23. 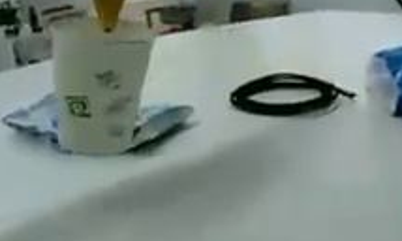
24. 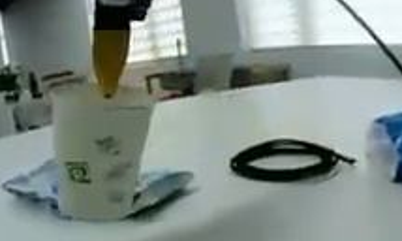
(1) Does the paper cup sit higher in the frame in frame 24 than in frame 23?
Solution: No.
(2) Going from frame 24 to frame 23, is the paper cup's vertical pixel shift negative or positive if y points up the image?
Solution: Positive.
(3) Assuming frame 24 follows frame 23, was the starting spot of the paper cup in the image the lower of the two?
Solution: No.
